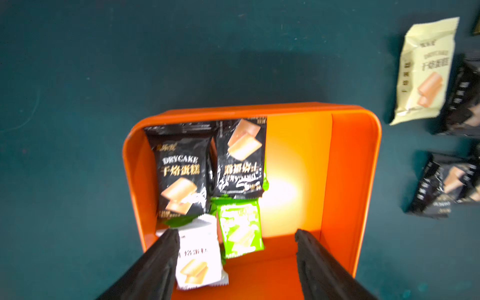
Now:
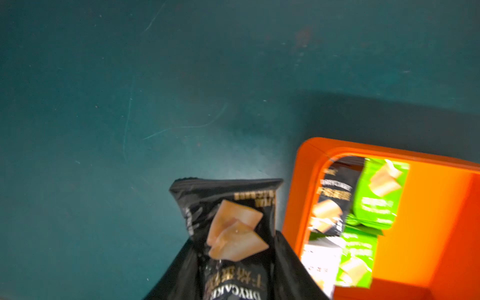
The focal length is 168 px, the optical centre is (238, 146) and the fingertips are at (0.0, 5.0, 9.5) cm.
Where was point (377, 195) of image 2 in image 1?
[238, 159]
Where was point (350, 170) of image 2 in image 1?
[195, 139]
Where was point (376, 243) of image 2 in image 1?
[258, 205]
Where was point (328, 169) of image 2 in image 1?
[168, 145]
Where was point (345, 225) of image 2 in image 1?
[213, 199]
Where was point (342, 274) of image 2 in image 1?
[233, 246]
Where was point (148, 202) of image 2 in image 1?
out of view
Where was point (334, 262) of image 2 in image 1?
[212, 239]
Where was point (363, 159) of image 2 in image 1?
[212, 124]
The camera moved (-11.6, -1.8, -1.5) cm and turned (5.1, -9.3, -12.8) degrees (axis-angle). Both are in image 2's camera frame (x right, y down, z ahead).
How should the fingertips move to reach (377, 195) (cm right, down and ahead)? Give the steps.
Match in image 1: (238, 159)
Lens distortion: small
With the camera's turn undone = (238, 159) rotated by (-5.1, 9.3, 12.8) degrees = (261, 177)
Shift in x = 261 - 377 = -116 px
Pixels from centre = 261 - 238 = 23 px
Depth = (focal length × move right - pixels from centre × move ahead) / shift = (168 × (-11.6) - 23 × (-1.5)) / (-116) = (-1948.8 - (-34.5)) / (-116) = -1914.3 / (-116) = 16.5 cm
Right of the camera ≈ 13.7 cm
Down from the camera ≈ 4.5 cm
From the fingertips = (right, down, depth) - fingertips = (13.7, 4.5, 16.5) - (0.0, 5.0, 9.5) = (13.7, -0.5, 7.0) cm
Would the fingertips close on that exact spot? no
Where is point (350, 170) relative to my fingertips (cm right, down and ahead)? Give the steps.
Match in image 1: (195, 139)
Lens distortion: small
With the camera's turn undone = (195, 139) rotated by (-5.1, 9.3, 12.8) degrees = (224, 148)
Shift in x = 224 - 350 = -126 px
Pixels from centre = 224 - 238 = -14 px
Depth = (focal length × move right - pixels from centre × move ahead) / shift = (168 × (-11.6) - (-14) × (-1.5)) / (-126) = (-1948.8 - 21) / (-126) = -1969.8 / (-126) = 15.6 cm
Right of the camera = (x - centre x) × depth / focal length = (350 - 238) × 15.6 / 168 = 10.4 cm
Down from the camera = (y - centre y) × depth / focal length = (170 - 146) × 15.6 / 168 = 2.2 cm
From the fingertips = (right, down, depth) - fingertips = (10.4, 2.2, 15.6) - (0.0, 5.0, 9.5) = (10.4, -2.8, 6.1) cm
Would the fingertips close on that exact spot? no
